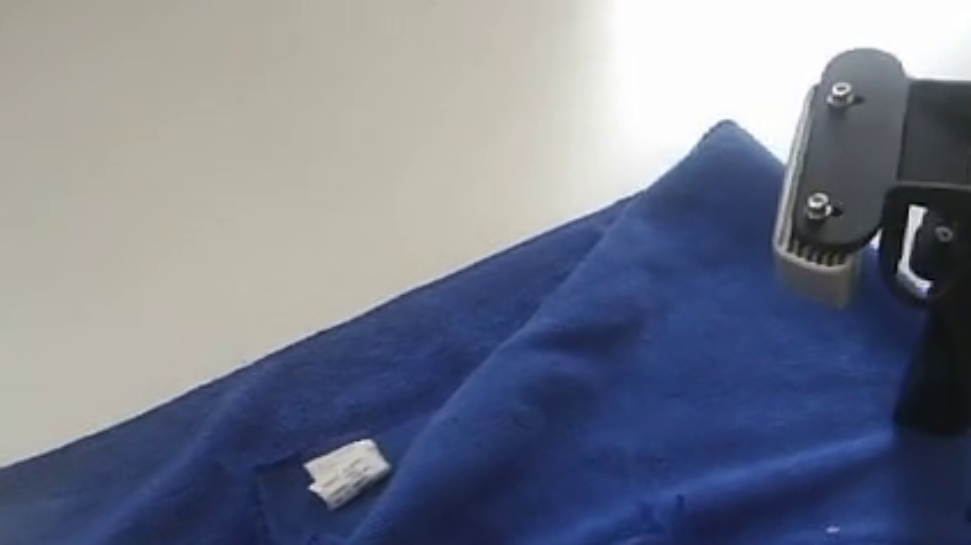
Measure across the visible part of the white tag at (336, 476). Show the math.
Real size ≈ 2.8 cm
Edge pixels: (312, 491), (379, 451)
Size in the image = √((379 − 312)² + (491 − 451)²) = 78 px
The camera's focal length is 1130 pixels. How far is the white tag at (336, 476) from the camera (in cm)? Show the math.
Distance from the camera = focal length × real size ÷ size in the image = 1130 × 2.8 ÷ 78 = 40.6 cm
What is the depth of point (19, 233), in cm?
48.8
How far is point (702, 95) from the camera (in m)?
0.563
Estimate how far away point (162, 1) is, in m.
0.612
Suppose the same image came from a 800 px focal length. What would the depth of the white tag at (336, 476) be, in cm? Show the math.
Distance from the camera = focal length × real size ÷ size in the image = 800 × 2.8 ÷ 78 = 28.7 cm
